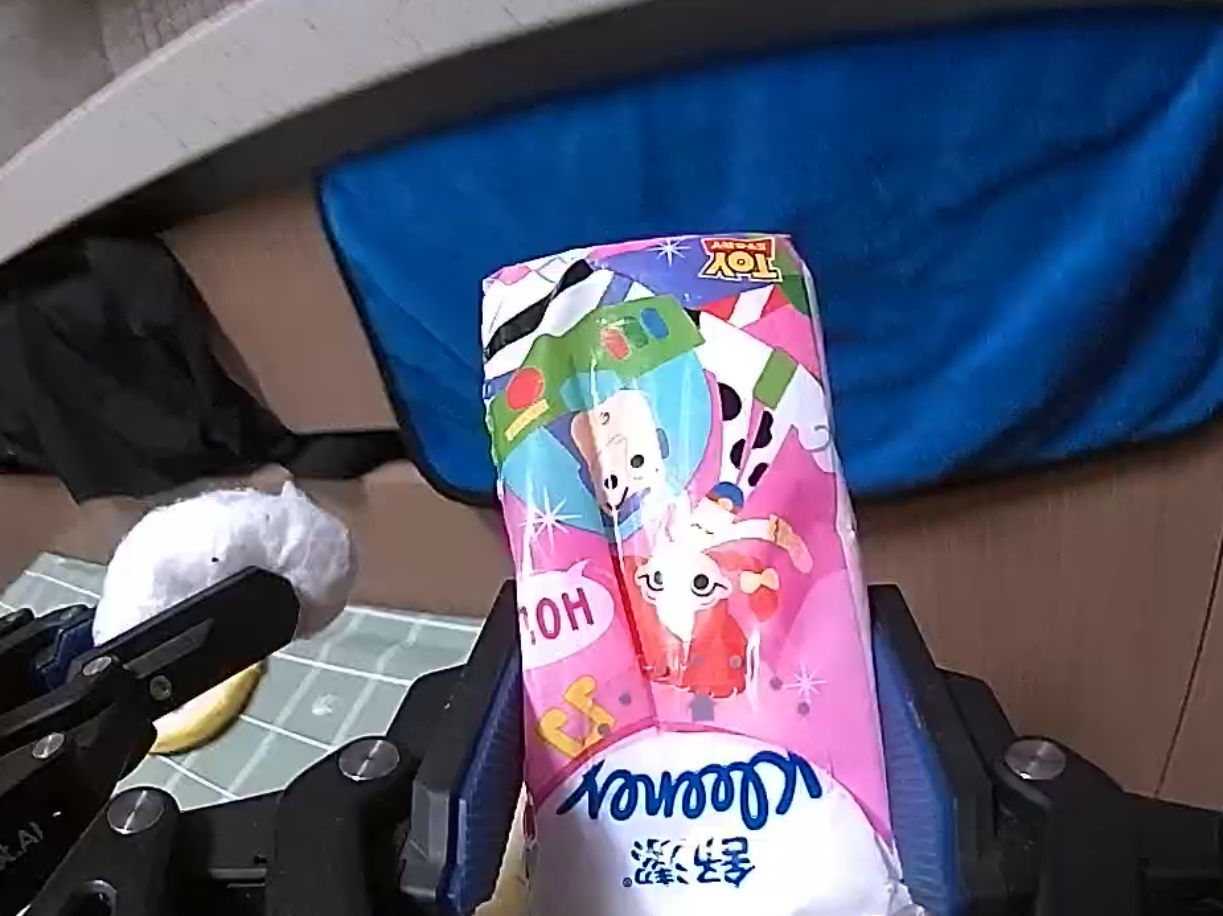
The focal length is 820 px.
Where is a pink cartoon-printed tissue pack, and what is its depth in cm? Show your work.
Pixel: (685, 557)
Edges: (519, 629), (859, 577)
Apparent span = sqrt((859 - 519)^2 + (629 - 577)^2) = 344 px
Real span: about 4.6 cm
Distance = focal length * real span / apparent span = 820 * 4.6 / 344 = 11.0 cm
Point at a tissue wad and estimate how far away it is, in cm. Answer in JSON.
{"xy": [229, 557], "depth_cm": 15.7}
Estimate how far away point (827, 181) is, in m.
0.255
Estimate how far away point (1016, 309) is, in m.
0.259
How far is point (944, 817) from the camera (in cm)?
7.2
